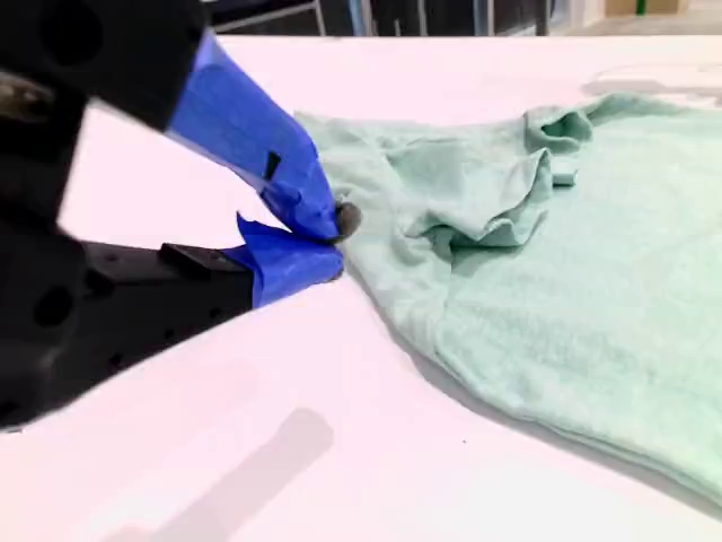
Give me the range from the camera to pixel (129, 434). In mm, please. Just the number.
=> 146
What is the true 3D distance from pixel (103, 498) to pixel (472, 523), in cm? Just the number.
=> 9.4
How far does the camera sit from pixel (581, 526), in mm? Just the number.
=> 106
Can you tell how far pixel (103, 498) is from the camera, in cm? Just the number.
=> 12.8
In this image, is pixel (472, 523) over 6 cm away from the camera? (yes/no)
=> yes
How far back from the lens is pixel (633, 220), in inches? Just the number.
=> 8.0
